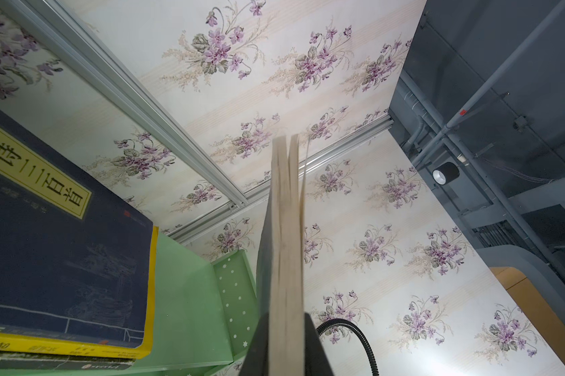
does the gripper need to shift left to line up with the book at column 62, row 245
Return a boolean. True
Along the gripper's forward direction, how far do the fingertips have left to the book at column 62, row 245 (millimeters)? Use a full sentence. The fingertips would draw even with the book at column 62, row 245 after a forward move of 79 millimeters.
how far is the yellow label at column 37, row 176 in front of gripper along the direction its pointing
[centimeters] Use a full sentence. In the pointing direction, the distance still to close between the jaws and the yellow label at column 37, row 176 is 10.2 centimeters.
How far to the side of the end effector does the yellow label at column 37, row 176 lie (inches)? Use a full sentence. The left/right gap between the gripper fingers and the yellow label at column 37, row 176 measures 7.7 inches to the left.
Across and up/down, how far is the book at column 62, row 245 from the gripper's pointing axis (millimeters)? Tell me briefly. Move 175 millimeters to the left and 24 millimeters down.
